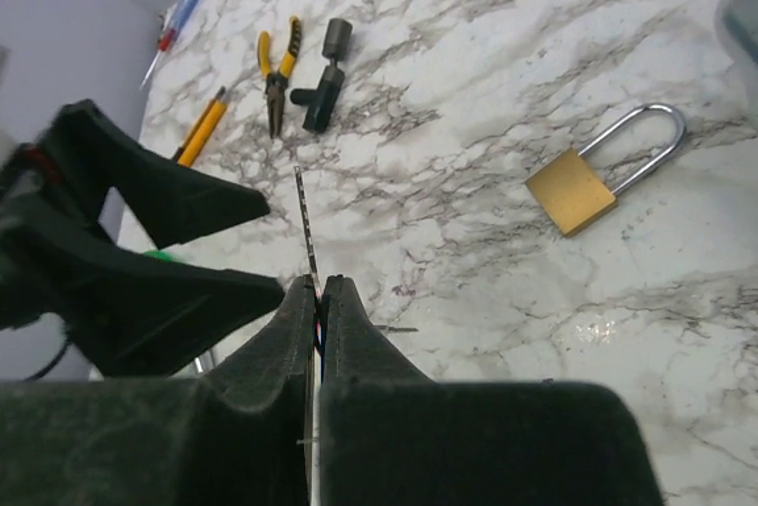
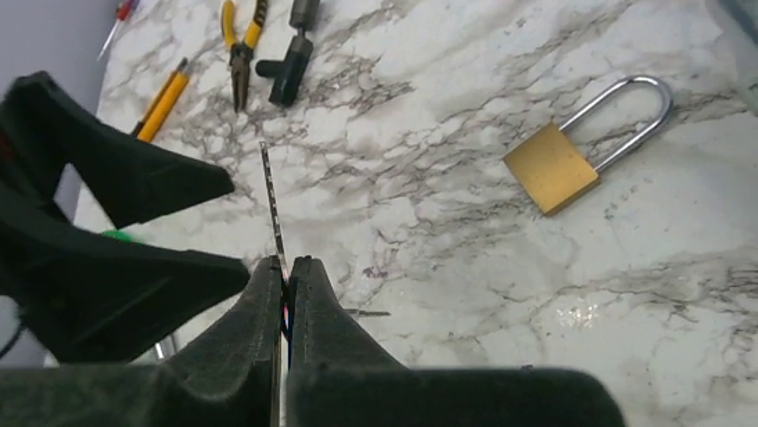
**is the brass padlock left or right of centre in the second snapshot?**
right

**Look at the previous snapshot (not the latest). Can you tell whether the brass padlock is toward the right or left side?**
right

